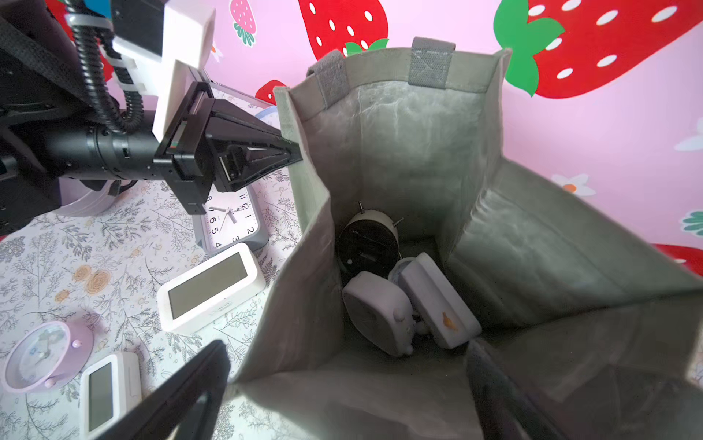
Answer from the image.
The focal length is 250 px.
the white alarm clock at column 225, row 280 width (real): 0.080 m
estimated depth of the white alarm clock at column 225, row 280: 0.366 m
